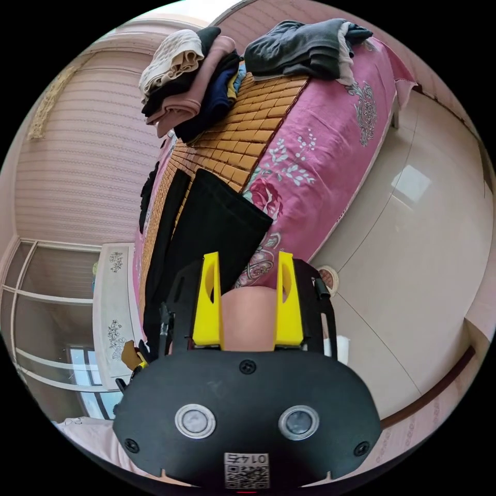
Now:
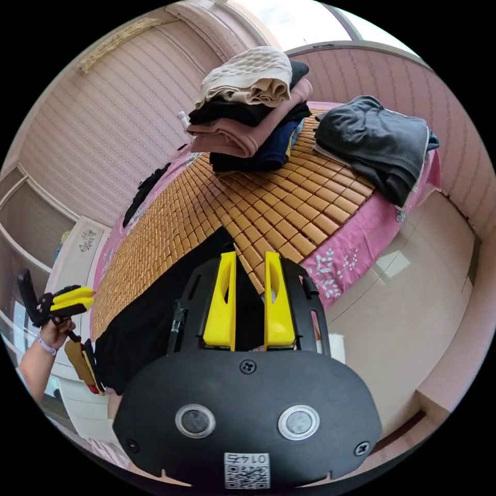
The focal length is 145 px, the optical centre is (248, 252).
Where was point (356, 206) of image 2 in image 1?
[294, 96]
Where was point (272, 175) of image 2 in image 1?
[227, 119]
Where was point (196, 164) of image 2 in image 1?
[176, 148]
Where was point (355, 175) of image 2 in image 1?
[289, 78]
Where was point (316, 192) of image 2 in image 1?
[260, 108]
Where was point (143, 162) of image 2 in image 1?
[136, 173]
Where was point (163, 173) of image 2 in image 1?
[156, 172]
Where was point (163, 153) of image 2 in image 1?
[149, 157]
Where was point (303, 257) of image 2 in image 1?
[257, 157]
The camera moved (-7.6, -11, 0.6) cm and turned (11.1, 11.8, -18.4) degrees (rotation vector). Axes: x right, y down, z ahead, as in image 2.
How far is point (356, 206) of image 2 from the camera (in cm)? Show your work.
Match in image 1: (294, 96)
Lens distortion: too large to triangulate
Depth ≈ 20.3 cm
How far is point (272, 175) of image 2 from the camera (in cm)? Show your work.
Match in image 1: (227, 119)
Lens distortion: too large to triangulate
Depth ≈ 33.7 cm
